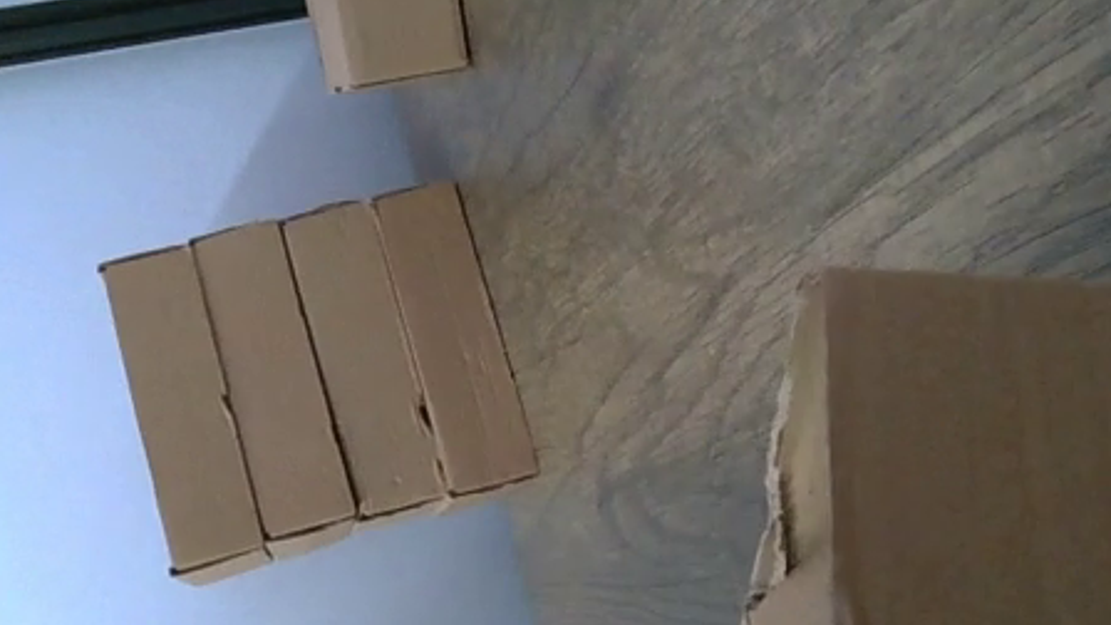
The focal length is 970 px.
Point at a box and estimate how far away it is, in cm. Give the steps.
Location: (251, 296)
Edge pixels: (231, 229), (317, 548)
Size in pixels = sqrt((317 - 231)**2 + (548 - 229)**2) = 330 px
Real size ~ 19.0 cm
Depth = focal length * real size / size in pixels = 970 * 19.0 / 330 = 55.8 cm
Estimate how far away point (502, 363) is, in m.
0.55
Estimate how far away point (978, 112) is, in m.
0.18
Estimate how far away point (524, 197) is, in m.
0.46
